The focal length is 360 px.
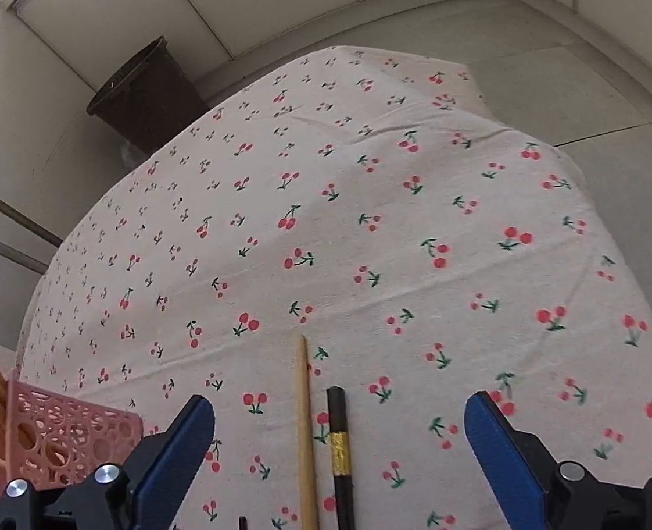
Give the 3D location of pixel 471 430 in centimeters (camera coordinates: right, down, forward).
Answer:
(4.5, 5.0, 9.5)

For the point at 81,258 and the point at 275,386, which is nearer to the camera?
the point at 275,386

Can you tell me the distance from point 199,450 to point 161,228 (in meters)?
0.226

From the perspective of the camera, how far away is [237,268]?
213mm

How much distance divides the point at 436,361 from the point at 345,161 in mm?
131

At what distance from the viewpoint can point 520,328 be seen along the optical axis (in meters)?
0.138

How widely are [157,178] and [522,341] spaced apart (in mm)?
335

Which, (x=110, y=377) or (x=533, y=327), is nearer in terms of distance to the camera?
(x=533, y=327)

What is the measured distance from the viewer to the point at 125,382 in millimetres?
223

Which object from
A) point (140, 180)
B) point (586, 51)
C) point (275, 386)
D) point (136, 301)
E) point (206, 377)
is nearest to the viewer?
point (275, 386)

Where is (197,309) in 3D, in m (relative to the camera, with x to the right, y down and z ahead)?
(-0.081, 0.027, 0.216)

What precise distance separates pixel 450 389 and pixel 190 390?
5.80 inches

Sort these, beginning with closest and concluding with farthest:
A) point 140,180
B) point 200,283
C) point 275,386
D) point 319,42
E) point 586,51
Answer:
1. point 275,386
2. point 200,283
3. point 140,180
4. point 586,51
5. point 319,42

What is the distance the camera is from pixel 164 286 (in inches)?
9.31

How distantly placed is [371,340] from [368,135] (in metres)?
0.131

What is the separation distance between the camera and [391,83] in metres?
0.236

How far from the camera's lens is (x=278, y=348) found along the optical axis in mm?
182

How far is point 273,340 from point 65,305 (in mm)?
287

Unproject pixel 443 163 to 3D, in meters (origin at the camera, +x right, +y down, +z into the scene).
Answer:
(0.067, -0.060, 0.195)

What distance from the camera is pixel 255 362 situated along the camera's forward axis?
184 mm

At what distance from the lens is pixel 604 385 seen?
10.9cm

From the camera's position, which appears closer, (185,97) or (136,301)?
(136,301)

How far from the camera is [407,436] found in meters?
0.136
